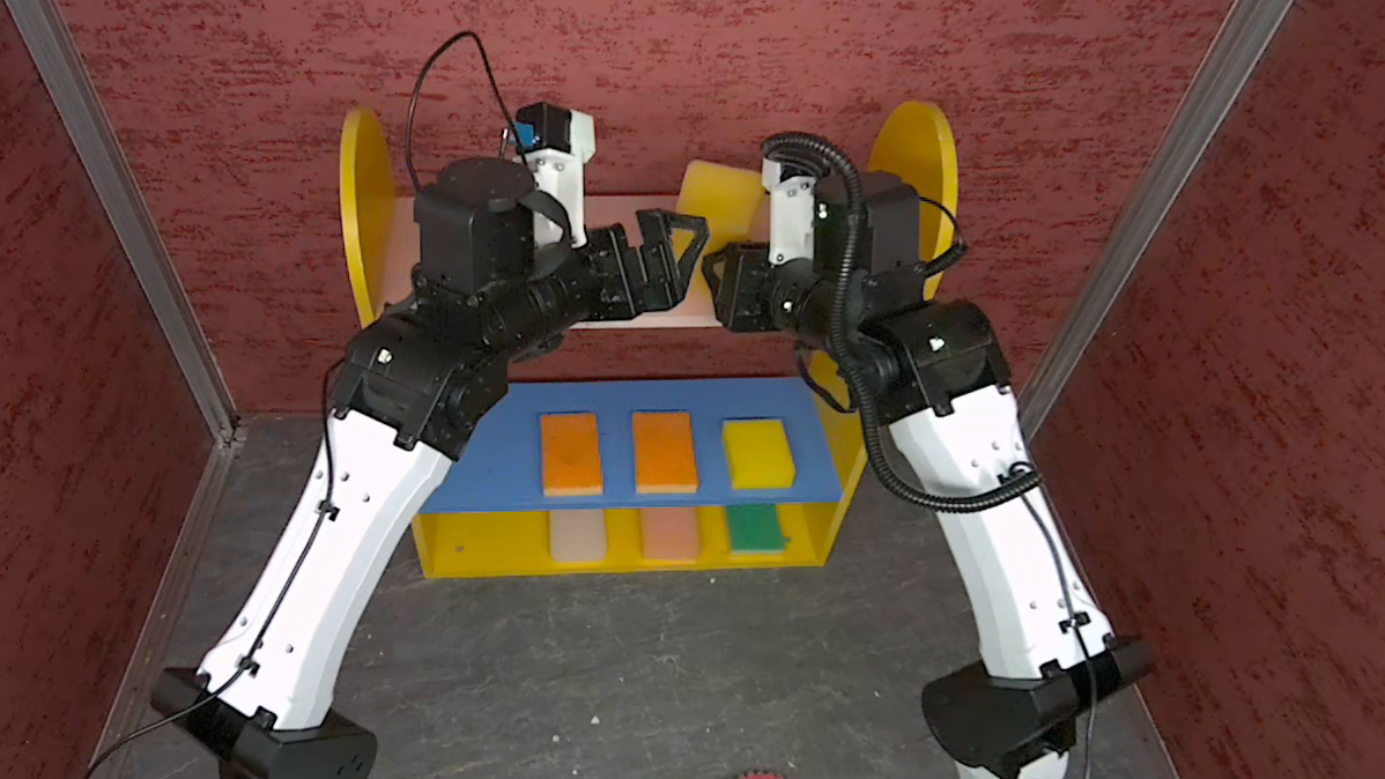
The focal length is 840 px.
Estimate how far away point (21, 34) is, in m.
0.833
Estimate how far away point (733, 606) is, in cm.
104.3
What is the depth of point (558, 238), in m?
0.588
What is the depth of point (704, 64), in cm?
87.4
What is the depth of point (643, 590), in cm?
104.9
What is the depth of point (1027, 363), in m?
1.207
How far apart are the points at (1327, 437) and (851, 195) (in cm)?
58.0
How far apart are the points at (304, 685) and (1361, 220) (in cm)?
94.6
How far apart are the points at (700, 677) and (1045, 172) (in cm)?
71.5
